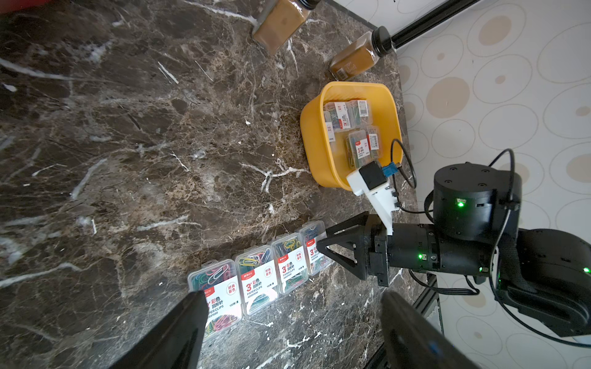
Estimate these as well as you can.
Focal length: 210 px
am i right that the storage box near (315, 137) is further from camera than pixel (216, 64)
yes
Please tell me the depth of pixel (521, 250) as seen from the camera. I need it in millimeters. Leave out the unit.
219
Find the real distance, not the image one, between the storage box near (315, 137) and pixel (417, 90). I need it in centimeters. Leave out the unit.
53.7
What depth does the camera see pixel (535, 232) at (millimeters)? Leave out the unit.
223
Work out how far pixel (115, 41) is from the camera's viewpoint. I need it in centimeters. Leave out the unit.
20.8
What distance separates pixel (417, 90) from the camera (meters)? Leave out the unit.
0.657
